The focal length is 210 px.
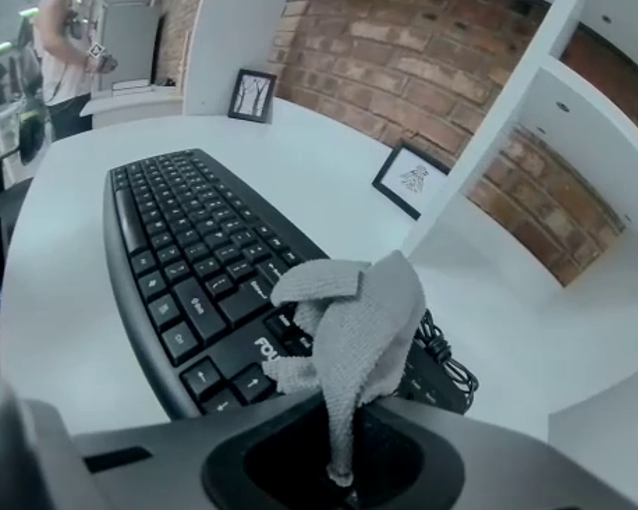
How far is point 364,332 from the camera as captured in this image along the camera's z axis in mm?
91

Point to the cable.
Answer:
(442, 347)

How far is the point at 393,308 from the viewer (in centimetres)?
9.6

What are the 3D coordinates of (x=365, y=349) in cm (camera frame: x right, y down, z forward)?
(2.1, 4.2, 8.7)

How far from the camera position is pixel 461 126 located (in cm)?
35.9

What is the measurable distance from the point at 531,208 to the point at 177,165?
2.002ft

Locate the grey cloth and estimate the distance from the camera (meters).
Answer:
(354, 323), 0.095 meters

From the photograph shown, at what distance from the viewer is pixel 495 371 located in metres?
0.155

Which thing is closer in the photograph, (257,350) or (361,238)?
(257,350)

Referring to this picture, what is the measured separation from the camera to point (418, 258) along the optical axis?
10.17 inches

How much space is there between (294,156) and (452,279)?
375 millimetres

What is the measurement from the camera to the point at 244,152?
1.244 ft

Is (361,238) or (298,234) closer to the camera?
(298,234)

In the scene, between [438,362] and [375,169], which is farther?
[375,169]

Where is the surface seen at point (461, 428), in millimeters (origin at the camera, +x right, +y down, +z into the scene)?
(48, 58, 47)

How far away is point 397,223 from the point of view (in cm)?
33.4

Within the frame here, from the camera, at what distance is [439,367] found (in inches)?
5.06

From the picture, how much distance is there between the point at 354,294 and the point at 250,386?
75 mm

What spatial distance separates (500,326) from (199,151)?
49.2 centimetres
